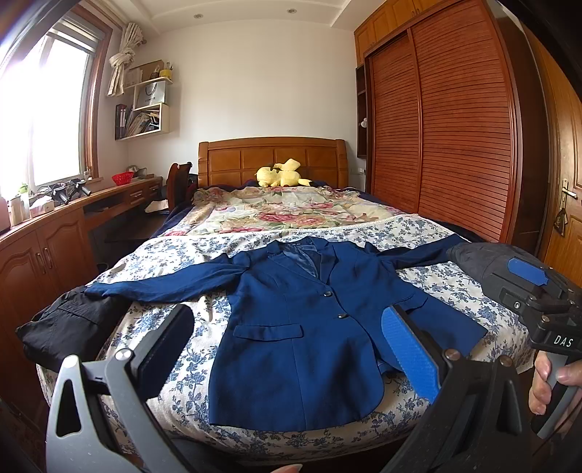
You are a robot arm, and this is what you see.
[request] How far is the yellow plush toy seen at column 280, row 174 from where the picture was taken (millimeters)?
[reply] It's about 1921 mm away.
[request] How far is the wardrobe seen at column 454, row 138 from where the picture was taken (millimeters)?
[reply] It's about 843 mm away.
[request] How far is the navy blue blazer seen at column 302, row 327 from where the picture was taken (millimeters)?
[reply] It's about 419 mm away.
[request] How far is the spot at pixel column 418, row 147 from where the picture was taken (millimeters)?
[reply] It's about 1179 mm away.
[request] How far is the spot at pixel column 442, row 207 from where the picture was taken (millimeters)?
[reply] It's about 1030 mm away.
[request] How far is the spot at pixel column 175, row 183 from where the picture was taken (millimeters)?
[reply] It's about 1340 mm away.
